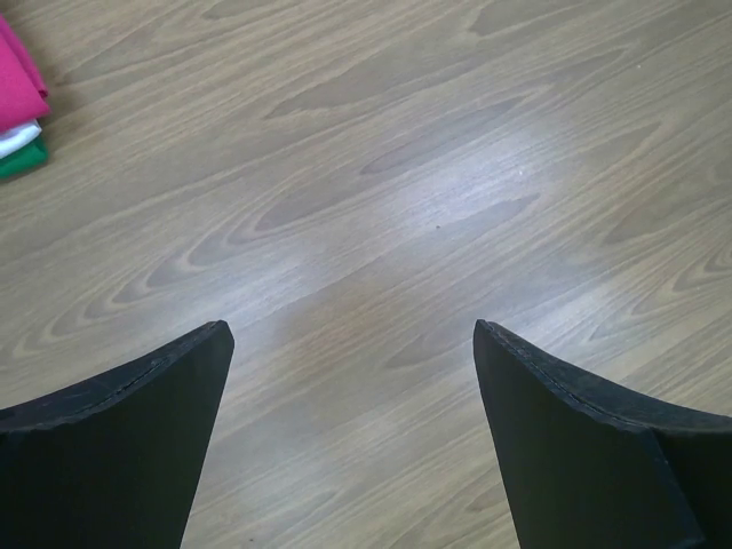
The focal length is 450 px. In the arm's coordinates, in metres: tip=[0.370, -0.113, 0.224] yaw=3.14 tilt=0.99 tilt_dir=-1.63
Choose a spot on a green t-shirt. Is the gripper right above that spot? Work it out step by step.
Green t-shirt: at (23, 158)
Going straight down, the gripper lands at: (338, 326)
Offset right in the picture ≈ -0.226 m
Offset up in the picture ≈ 0.121 m
Picture right, in the arm's axes = (cos(yaw), sin(yaw)) = (cos(3.14), sin(3.14)) = (-1.000, 0.002)
Picture up, in the arm's axes = (-sin(yaw), cos(yaw)) = (-0.002, -1.000)
Move = offset right × picture right + offset up × picture up = -0.226 × (-1.000, 0.002) + 0.121 × (-0.002, -1.000) = (0.226, -0.121) m
Target = tip + move = (0.370, -0.113) + (0.226, -0.121) = (0.596, -0.234) m
Length of the move = √(0.226² + (-0.121)²) = 0.256 m
Lined up (within 0.02 m)? 0.256 ≥ 0.02, so no
